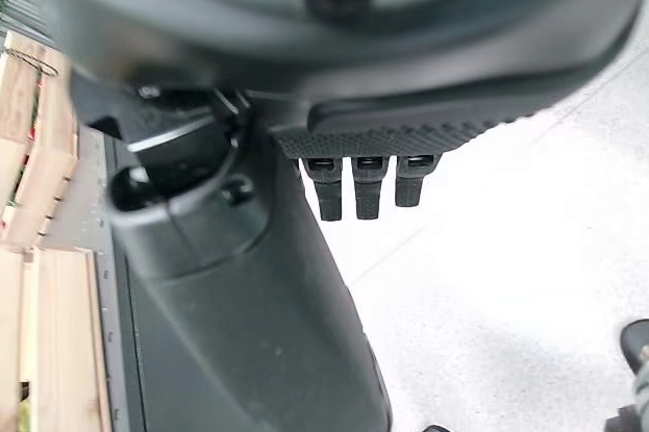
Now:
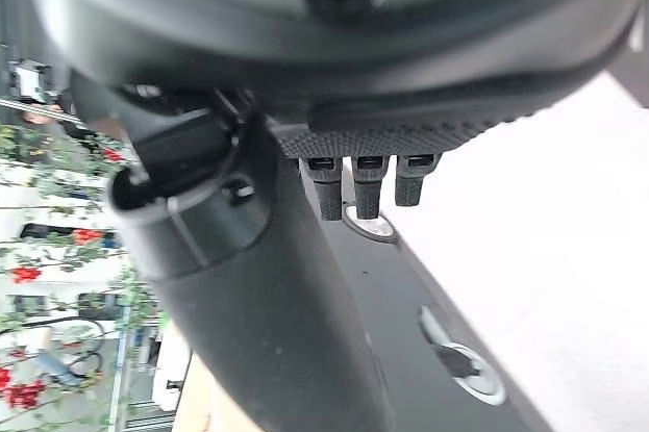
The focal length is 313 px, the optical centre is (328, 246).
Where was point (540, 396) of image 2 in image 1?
hidden
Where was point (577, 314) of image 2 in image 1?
[402, 281]
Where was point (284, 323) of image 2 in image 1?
on the gripper
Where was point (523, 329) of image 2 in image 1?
[360, 290]
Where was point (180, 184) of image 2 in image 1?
on the gripper
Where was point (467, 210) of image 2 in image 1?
hidden
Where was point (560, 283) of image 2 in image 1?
[397, 252]
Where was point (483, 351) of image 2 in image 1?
hidden
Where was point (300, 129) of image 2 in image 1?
on the gripper
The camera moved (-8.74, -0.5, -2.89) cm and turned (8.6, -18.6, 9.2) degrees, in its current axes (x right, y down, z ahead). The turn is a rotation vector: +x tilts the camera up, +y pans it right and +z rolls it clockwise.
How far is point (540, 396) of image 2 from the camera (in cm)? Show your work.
Match in image 1: hidden, so can't triangulate
Depth: about 57.4 cm
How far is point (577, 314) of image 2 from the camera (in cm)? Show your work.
Match in image 1: (402, 281)
Lens distortion: small
With the camera's turn undone = (402, 281) rotated by (-8.6, 18.6, -9.2) degrees = (537, 315)
Shift in x = 537 - 577 = -40 px
Pixels from centre = 537 - 328 = 209 px
Depth = (focal length * move right - pixels from centre * move ahead) / shift = (313 * (-8.74) - 209 * (-2.89)) / (-40) = (-2735.62 - (-604.01)) / (-40) = -2131.61 / (-40) = 53.3 cm
